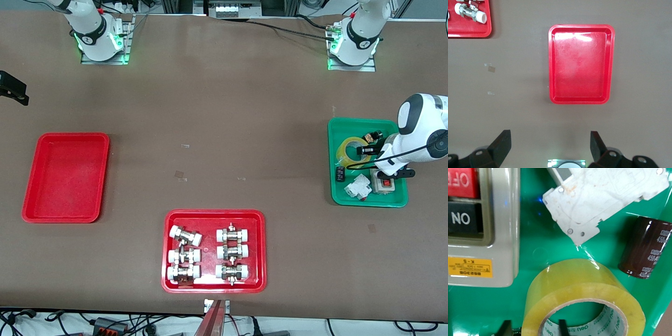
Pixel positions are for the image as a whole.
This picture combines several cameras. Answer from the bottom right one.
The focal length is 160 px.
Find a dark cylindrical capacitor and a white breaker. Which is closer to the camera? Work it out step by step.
Dark cylindrical capacitor: at (646, 251), depth ≈ 13.3 cm
White breaker: at (605, 198), depth ≈ 10.7 cm
Compare the depths: 10.7 < 13.3
Closer to the camera: white breaker
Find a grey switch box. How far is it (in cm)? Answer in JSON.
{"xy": [474, 224], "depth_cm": 9.4}
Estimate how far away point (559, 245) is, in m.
0.156
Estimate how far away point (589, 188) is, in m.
0.104
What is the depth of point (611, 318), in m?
0.170
